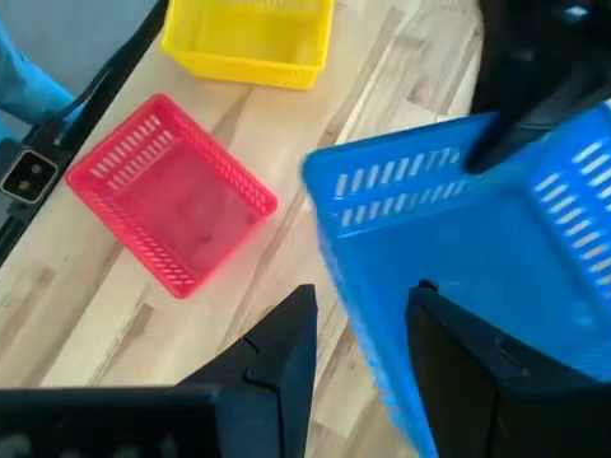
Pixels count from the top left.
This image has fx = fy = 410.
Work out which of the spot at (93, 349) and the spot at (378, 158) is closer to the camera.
the spot at (378, 158)
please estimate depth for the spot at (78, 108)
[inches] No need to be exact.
17 in
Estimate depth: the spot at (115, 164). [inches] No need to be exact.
15 in
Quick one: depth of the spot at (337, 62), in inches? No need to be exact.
17 in
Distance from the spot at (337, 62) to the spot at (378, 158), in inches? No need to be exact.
12 in
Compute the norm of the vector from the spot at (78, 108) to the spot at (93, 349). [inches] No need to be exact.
10 in
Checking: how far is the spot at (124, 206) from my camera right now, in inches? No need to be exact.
16 in
